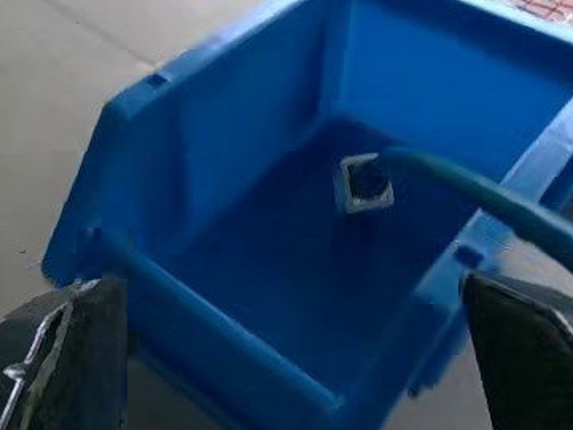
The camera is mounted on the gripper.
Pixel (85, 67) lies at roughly 33.2 cm from the camera.
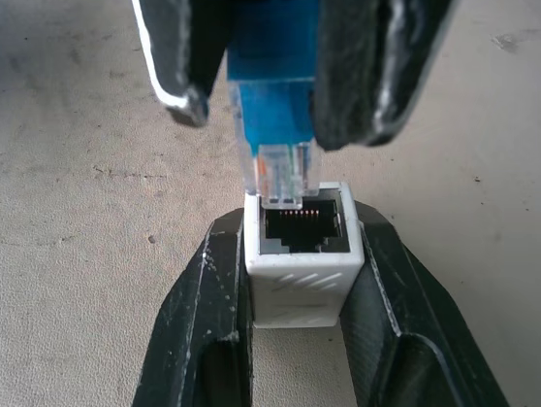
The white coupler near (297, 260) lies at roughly 7.1 cm from the camera.
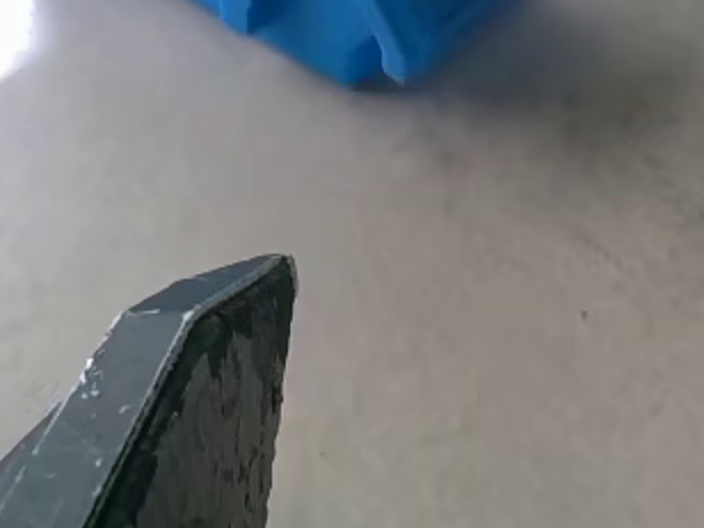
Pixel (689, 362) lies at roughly 20.4 cm from the camera.
